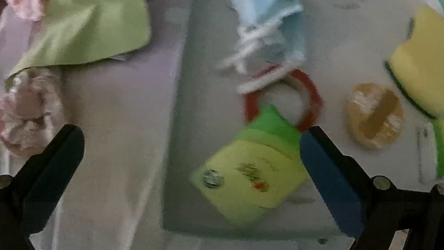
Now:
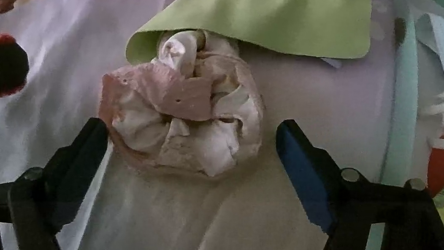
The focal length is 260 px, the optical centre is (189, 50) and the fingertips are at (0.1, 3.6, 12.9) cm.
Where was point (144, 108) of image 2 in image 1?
[13, 119]
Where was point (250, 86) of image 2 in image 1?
[55, 91]
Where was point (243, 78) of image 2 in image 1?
[51, 88]
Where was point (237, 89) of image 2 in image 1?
[49, 95]
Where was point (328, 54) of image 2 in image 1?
[116, 52]
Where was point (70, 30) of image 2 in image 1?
out of view
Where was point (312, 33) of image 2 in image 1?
[102, 43]
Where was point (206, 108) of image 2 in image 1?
[37, 110]
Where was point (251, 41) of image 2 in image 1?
[60, 63]
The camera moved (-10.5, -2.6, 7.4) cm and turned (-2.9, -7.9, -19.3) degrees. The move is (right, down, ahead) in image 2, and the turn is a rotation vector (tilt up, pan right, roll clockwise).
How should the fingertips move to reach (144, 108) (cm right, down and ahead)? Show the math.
Same point in image 1: (13, 119)
Lens distortion: too large to triangulate
Depth ~ 11.1 cm
Right of the camera = (x - centre x) * depth / focal length = (144 - 189) * 11.1 / 260 = -1.9 cm
Down from the camera = (y - centre y) * depth / focal length = (108 - 50) * 11.1 / 260 = 2.5 cm
Offset = (right, down, depth) - fingertips = (-1.9, 2.5, 11.1) - (0.1, 3.6, 12.9) = (-2.0, -1.1, -1.8) cm
Between the fingers? maybe
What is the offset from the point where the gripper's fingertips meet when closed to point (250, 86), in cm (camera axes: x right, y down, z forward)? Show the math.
Same point in image 1: (55, 91)
Lens distortion: too large to triangulate
Depth ~ 11.1 cm
Right of the camera = (x - centre x) * depth / focal length = (250 - 189) * 11.1 / 260 = 2.6 cm
Down from the camera = (y - centre y) * depth / focal length = (86 - 50) * 11.1 / 260 = 1.5 cm
Offset = (right, down, depth) - fingertips = (2.6, 1.5, 11.1) - (0.1, 3.6, 12.9) = (2.5, -2.1, -1.8) cm
Between the fingers? no
